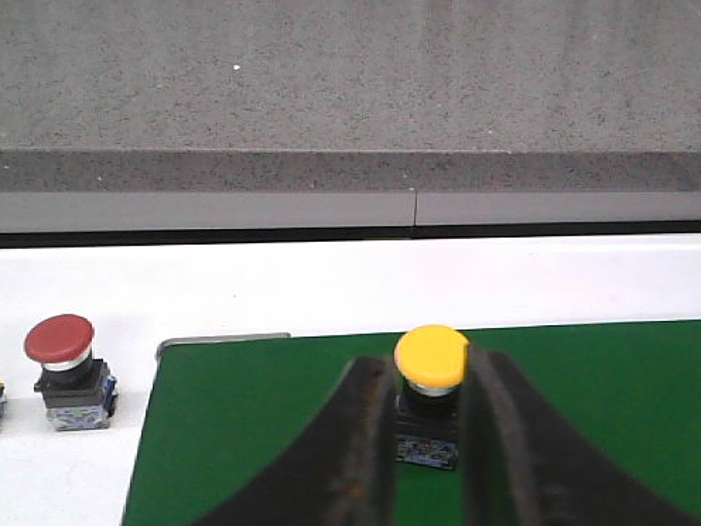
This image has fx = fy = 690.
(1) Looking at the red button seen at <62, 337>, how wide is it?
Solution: ~3.8 cm.
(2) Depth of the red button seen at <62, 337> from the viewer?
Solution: ~42.0 cm.
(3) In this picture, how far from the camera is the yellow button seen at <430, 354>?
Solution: ~26.2 cm.
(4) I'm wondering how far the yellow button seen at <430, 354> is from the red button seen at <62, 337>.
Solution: ~27.2 cm.
